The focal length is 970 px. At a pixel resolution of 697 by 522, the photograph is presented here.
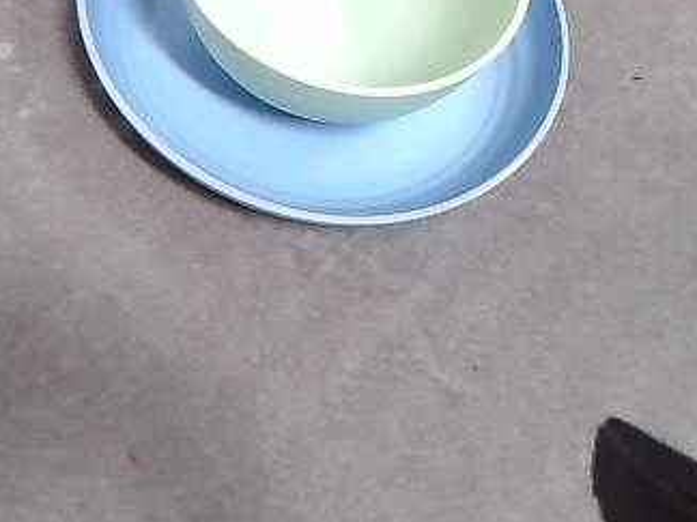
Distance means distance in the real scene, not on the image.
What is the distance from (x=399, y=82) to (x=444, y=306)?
97 mm

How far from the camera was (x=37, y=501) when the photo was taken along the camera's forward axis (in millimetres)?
312

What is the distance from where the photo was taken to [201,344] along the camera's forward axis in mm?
347

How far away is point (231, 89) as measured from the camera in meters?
0.39

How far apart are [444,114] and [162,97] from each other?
11.6cm

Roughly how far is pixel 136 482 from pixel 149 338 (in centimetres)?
5.0

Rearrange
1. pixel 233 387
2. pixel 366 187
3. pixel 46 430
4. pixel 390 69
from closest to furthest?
pixel 46 430
pixel 233 387
pixel 366 187
pixel 390 69

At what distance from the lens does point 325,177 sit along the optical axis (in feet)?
1.25

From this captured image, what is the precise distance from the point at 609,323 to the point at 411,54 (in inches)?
5.26

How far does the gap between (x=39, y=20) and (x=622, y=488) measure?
1.103 feet

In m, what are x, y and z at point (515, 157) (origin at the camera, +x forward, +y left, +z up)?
(0.386, -0.064, 0.040)

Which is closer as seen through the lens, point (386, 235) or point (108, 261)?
point (108, 261)

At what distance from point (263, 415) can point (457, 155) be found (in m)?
0.13

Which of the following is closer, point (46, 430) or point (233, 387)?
point (46, 430)

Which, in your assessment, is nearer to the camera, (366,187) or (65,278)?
(65,278)

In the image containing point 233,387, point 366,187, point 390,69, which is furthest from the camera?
point 390,69

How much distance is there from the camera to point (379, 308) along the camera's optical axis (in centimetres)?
36.9

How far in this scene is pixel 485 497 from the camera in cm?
35.0

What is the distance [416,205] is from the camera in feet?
1.24

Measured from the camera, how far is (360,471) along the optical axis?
1.123 feet

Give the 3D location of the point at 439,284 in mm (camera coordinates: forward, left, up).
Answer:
(380, -35, -9)

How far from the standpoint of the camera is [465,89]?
0.41 meters

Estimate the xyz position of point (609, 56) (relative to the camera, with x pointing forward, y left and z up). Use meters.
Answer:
(0.447, -0.115, 0.091)
